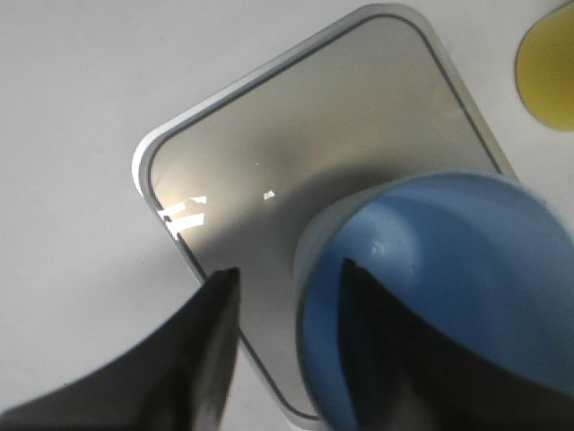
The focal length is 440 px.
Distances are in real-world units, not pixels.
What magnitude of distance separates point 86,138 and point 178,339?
0.157 meters

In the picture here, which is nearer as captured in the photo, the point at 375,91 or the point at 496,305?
the point at 496,305

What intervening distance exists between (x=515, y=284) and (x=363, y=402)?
0.205ft

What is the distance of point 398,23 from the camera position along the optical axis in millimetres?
188

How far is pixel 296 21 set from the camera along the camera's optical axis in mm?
218

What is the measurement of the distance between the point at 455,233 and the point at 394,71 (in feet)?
0.246

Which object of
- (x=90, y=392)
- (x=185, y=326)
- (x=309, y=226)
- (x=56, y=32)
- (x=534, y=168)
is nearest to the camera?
(x=90, y=392)

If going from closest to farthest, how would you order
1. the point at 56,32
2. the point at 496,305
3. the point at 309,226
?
the point at 496,305
the point at 309,226
the point at 56,32

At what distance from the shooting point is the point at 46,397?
2.53 inches

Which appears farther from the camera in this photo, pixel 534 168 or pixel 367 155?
pixel 534 168

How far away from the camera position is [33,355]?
207 millimetres

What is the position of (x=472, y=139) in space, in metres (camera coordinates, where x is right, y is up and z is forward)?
(0.080, 0.024, 0.192)

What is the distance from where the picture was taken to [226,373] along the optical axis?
0.343ft

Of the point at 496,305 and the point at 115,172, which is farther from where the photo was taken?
the point at 115,172

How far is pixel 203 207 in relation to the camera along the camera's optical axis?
179 mm

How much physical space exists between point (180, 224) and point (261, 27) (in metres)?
0.106

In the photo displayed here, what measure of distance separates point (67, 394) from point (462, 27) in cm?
23.6

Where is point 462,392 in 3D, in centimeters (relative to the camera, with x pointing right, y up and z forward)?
(2.5, -2.8, 6.4)

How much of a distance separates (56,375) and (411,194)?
182 mm

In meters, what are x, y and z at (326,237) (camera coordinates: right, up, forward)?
(0.011, -0.011, 0.120)

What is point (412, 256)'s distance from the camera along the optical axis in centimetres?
18.5

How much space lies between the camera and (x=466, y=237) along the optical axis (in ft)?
0.479

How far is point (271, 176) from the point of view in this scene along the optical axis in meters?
0.182
